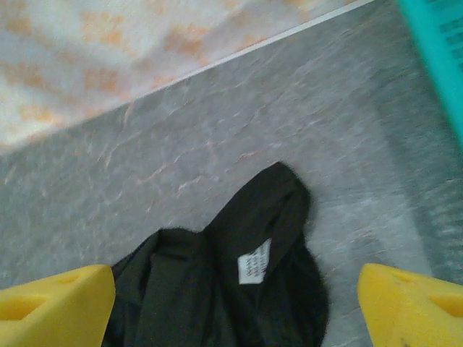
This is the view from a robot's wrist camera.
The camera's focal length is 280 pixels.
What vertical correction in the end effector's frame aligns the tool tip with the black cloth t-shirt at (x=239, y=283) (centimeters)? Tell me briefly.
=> It's 14 centimeters down in the gripper's frame.
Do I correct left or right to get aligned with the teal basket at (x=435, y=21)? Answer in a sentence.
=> Relative to the gripper, the teal basket at (x=435, y=21) is on the right.
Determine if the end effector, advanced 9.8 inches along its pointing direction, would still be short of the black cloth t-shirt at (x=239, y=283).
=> no
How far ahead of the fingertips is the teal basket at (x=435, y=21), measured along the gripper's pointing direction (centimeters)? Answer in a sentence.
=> For the fingertips to be even with the teal basket at (x=435, y=21), the arm must advance 12 centimeters.
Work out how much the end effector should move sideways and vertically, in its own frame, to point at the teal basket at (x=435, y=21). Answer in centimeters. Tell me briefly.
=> Go 12 centimeters right and 8 centimeters up.
